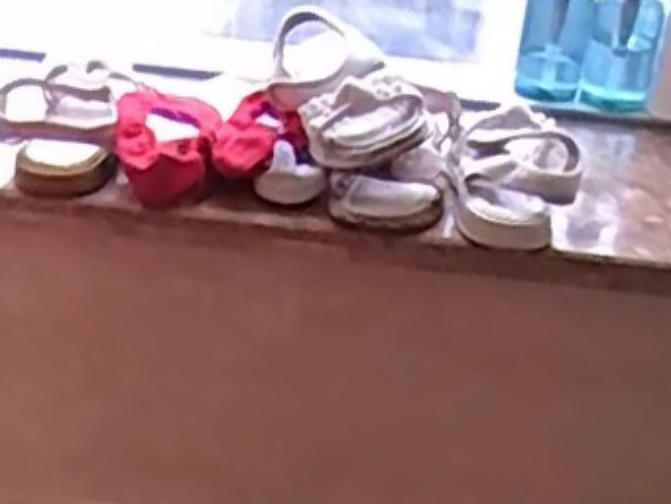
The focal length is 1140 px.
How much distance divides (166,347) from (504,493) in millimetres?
315

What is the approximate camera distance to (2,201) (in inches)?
31.33

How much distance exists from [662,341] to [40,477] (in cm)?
52.6

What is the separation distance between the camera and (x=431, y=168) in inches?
31.09

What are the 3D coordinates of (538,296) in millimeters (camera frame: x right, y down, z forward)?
(143, 31, 798)

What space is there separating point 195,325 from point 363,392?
14.5 centimetres

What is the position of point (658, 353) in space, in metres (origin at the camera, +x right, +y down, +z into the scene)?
(0.235, 0.073, 0.818)

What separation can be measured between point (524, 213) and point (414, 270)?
91mm

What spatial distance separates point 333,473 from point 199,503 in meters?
0.118

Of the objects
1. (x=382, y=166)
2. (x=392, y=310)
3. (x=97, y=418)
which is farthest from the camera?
(x=97, y=418)

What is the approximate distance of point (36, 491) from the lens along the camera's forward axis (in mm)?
975

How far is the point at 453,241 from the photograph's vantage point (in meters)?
0.793

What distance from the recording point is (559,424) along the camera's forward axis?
903 mm

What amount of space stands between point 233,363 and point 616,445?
12.37 inches

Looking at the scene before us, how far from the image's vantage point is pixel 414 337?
2.823ft

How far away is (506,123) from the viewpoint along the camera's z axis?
84.8 cm

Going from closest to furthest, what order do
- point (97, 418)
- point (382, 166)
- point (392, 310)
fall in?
point (382, 166), point (392, 310), point (97, 418)

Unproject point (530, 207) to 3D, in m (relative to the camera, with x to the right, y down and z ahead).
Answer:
(0.132, -0.030, 0.770)

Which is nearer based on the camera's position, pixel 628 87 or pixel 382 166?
pixel 382 166

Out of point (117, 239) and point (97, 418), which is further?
point (97, 418)

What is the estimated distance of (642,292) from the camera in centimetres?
78.7

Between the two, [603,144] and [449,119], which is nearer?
[449,119]

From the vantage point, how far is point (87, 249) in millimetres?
810
